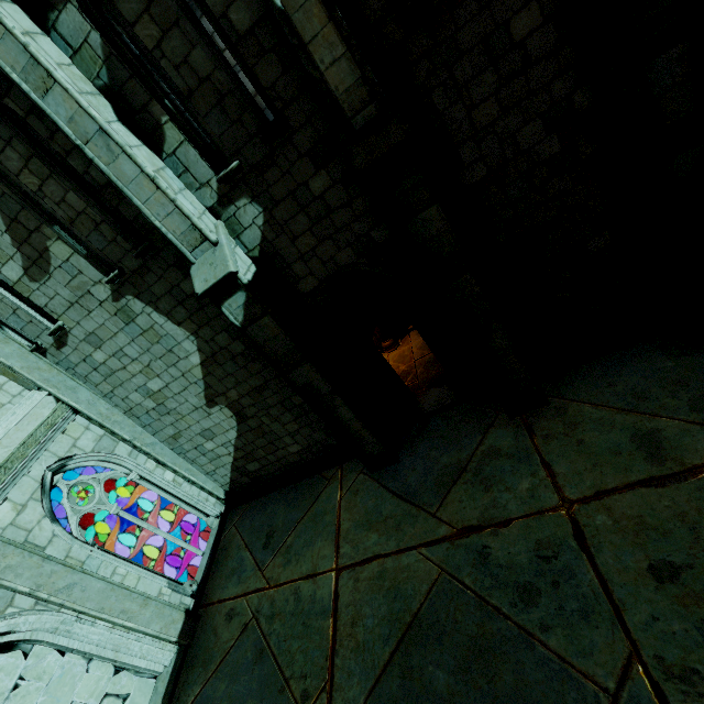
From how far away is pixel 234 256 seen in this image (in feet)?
19.0

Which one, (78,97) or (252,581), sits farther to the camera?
(252,581)

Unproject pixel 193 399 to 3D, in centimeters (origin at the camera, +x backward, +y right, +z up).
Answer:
(-823, -371, -112)

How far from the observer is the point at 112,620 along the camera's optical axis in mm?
6664

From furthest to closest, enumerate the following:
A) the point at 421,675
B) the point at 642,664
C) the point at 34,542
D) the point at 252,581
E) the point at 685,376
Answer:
the point at 252,581 → the point at 34,542 → the point at 685,376 → the point at 421,675 → the point at 642,664

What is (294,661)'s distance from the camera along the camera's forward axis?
6.06 metres

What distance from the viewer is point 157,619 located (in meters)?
7.29

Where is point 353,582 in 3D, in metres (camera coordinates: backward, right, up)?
(-6.42, 0.03, -4.20)

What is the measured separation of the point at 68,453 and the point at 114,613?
331 cm

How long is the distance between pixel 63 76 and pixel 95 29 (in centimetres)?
75

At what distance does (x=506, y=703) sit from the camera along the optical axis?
13.9 feet

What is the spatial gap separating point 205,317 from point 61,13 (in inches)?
175

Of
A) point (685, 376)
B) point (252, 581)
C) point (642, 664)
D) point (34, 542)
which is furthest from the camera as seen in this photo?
point (252, 581)

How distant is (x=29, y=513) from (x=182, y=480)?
3239 mm

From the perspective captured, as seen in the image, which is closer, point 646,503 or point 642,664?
point 642,664

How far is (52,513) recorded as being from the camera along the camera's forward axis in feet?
22.7

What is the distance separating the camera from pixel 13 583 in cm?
580

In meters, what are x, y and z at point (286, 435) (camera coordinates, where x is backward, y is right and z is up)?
(-8.67, -1.61, -2.05)

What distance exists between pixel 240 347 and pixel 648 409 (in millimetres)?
7263

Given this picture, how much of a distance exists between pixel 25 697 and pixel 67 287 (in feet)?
23.1

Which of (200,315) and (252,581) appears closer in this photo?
(200,315)

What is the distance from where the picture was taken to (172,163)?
5.43 metres

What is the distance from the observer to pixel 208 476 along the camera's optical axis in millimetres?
9781
